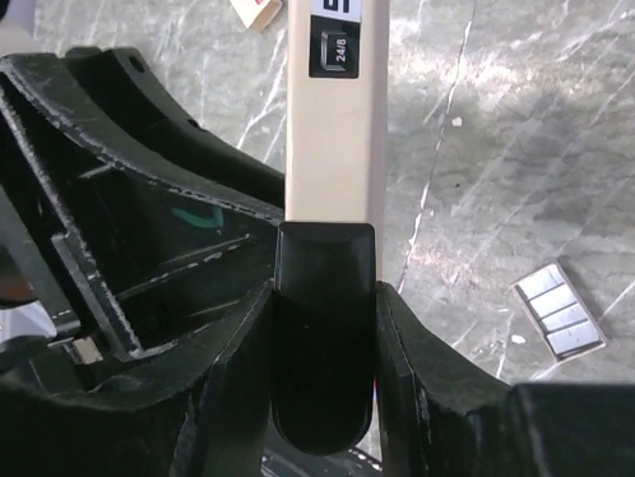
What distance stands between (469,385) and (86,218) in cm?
13.1

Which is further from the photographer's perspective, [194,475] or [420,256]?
[420,256]

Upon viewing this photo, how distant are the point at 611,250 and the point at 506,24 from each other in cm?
14.6

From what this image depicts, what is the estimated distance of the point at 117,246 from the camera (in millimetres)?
167

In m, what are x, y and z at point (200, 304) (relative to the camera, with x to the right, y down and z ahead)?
(-0.040, 0.022, 0.174)

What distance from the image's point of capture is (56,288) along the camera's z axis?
0.162m

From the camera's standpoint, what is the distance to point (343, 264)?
0.129 m

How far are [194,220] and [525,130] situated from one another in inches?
8.47

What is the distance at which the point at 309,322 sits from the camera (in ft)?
0.431

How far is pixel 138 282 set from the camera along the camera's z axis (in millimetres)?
168

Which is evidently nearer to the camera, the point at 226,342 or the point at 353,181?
the point at 226,342

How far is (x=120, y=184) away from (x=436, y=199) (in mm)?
219

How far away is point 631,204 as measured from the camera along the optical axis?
265mm

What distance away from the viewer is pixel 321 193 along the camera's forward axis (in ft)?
0.432

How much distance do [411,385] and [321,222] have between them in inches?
2.53

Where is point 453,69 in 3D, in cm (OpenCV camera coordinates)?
(8.7, -10.8, 31.2)

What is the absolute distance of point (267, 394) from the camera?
0.134m

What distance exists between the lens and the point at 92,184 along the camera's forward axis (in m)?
0.162

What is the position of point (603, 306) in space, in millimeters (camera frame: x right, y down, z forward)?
(165, 39, 279)

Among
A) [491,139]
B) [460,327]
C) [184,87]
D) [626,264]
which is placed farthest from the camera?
[184,87]

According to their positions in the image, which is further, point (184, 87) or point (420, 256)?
point (184, 87)

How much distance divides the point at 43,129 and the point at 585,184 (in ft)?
0.872

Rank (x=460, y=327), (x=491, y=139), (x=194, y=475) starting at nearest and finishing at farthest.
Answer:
(x=194, y=475) < (x=491, y=139) < (x=460, y=327)
